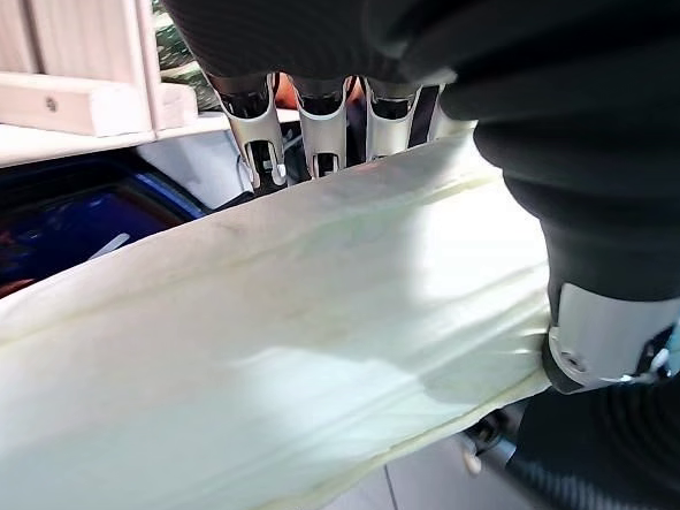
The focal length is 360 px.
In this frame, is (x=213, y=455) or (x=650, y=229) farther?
(x=213, y=455)

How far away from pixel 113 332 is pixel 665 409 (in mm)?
196

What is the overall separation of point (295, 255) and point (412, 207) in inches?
1.45

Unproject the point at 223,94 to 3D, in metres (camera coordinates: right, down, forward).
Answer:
(-0.034, -0.047, 0.110)

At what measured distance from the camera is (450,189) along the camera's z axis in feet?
0.36

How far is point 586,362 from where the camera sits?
95mm

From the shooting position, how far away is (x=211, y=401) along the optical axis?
97mm

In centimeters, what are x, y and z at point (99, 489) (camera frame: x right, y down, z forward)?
(-6.3, 6.1, 9.5)

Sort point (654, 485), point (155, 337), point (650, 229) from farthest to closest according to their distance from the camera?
point (654, 485) → point (155, 337) → point (650, 229)

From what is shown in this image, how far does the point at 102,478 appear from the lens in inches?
3.71

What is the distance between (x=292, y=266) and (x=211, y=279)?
22 millimetres

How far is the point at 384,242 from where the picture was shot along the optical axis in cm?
10.4

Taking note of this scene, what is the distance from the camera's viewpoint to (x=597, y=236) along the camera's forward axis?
6.1cm

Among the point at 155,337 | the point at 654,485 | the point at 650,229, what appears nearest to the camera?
the point at 650,229

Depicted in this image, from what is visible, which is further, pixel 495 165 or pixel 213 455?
pixel 213 455

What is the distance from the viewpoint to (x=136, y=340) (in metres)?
0.10

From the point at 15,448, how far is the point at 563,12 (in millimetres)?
136

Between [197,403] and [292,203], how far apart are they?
0.06 metres

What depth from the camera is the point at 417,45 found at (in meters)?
0.05

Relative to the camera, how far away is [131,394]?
9.4 centimetres

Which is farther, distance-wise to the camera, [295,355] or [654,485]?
[654,485]

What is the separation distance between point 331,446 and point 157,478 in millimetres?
47

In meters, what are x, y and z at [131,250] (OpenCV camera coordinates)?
(-0.059, -0.001, 0.107)
